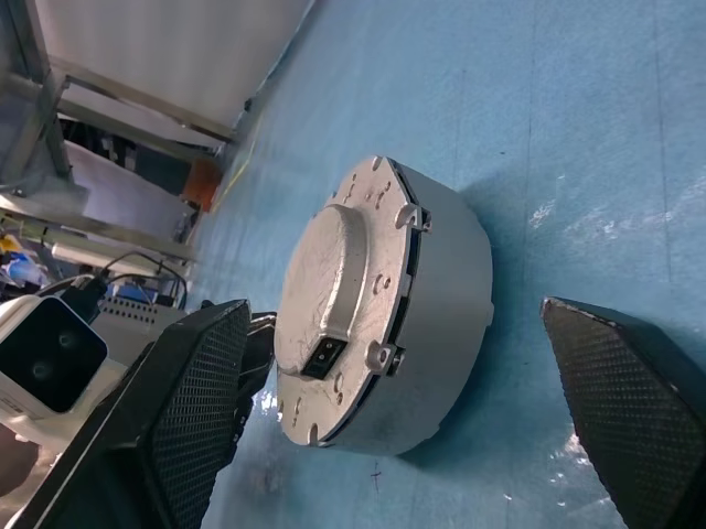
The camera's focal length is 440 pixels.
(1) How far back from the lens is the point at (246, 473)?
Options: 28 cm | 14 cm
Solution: 28 cm
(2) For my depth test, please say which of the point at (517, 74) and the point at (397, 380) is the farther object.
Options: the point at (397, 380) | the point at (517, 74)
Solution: the point at (517, 74)
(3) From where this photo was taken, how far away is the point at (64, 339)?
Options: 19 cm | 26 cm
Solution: 19 cm
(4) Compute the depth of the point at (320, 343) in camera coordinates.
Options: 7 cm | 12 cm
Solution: 12 cm
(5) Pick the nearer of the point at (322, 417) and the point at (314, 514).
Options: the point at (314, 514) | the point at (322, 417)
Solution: the point at (322, 417)
